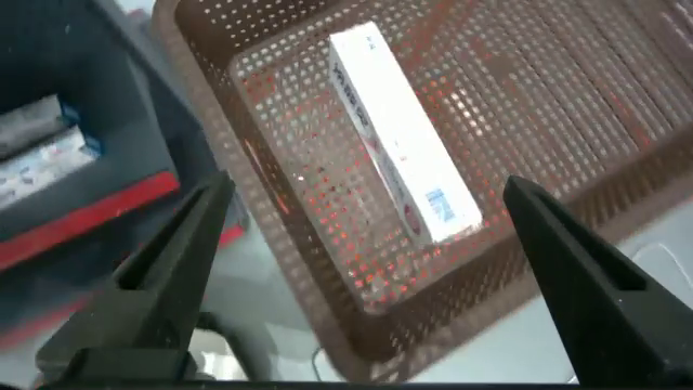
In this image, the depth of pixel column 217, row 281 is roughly 981 mm.
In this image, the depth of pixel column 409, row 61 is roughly 400 mm.
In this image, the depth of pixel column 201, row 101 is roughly 293 mm.
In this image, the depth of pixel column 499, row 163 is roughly 382 mm.
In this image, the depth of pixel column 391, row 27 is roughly 406 mm.
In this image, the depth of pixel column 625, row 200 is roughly 282 mm.
